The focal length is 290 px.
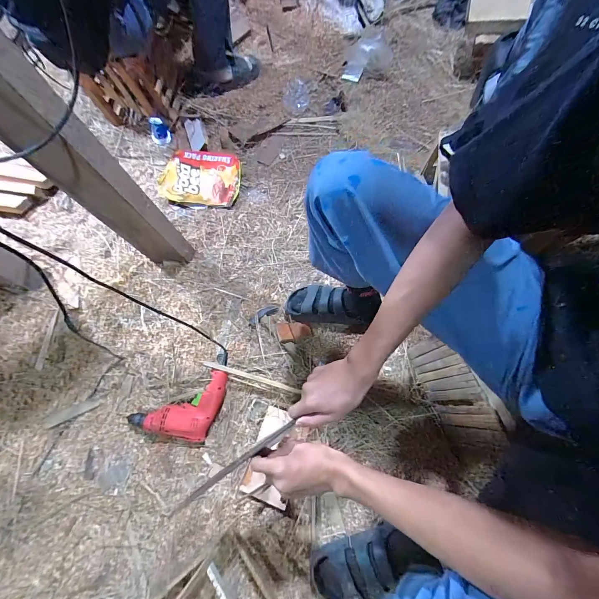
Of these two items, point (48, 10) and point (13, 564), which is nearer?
point (13, 564)

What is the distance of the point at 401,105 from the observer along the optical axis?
42.92 inches

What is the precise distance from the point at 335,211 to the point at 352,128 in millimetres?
896

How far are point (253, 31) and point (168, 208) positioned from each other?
2.975 ft

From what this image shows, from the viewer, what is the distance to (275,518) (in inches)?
26.03

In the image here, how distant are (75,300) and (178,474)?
581 millimetres

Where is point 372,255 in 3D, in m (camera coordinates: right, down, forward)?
(0.102, -0.061, 0.403)

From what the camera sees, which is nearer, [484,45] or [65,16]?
[65,16]

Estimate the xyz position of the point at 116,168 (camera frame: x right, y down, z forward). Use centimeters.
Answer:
(-36.7, -26.3, 57.7)

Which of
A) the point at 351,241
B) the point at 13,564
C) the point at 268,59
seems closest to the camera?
the point at 351,241

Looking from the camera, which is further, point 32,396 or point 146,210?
point 32,396

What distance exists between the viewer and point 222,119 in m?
1.131

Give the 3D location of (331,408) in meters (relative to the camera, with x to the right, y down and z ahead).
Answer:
(0.046, 0.158, 0.416)

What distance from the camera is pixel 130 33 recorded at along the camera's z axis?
87.6 centimetres

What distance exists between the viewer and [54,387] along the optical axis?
79.4 centimetres

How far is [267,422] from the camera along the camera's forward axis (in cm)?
72.0

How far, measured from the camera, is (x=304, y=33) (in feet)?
4.064

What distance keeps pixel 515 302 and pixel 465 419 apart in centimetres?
30.3

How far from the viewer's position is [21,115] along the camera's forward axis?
16.72 inches

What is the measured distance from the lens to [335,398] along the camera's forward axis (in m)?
0.416

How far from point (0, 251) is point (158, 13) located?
1089mm

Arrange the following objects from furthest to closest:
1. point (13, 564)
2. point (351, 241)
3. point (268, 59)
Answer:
1. point (268, 59)
2. point (13, 564)
3. point (351, 241)

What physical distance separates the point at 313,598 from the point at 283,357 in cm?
50.6
